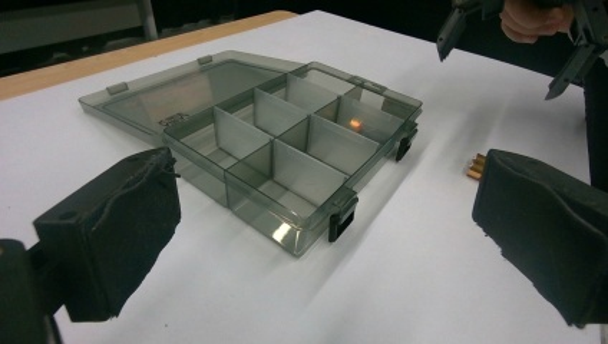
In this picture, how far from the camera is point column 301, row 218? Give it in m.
It's roughly 0.174 meters from the lens.
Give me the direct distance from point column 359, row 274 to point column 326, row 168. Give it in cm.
Straight line: 7.2 centimeters.
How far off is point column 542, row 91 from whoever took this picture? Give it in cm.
Depth: 46.6 centimeters.
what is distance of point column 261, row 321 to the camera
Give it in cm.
16.9 centimeters from the camera.
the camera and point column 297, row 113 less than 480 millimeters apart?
Yes
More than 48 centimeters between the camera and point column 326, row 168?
No
